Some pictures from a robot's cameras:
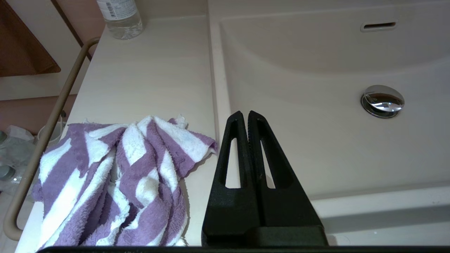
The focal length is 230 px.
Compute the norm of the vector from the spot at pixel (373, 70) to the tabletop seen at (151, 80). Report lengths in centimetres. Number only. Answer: 41.8
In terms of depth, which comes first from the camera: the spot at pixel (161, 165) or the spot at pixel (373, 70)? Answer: spot at pixel (161, 165)
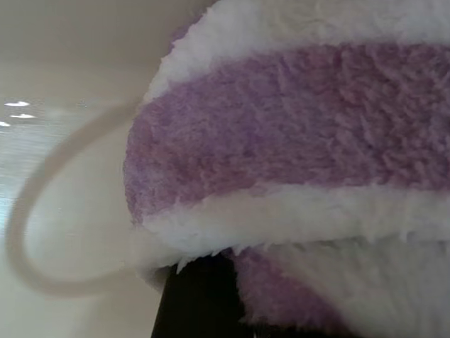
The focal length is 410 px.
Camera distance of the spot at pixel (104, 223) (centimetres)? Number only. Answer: 16.0
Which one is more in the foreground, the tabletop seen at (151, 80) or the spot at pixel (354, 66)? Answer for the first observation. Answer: tabletop seen at (151, 80)
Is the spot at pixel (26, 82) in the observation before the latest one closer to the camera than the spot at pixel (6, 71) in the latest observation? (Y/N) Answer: N
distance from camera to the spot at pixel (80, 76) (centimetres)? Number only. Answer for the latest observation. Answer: 14.7
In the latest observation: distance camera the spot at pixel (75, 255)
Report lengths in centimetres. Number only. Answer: 16.2
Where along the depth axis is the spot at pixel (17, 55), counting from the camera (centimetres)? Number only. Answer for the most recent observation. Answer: 14.4
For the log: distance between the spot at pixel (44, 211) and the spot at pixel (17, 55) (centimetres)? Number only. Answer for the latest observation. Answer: 6.0
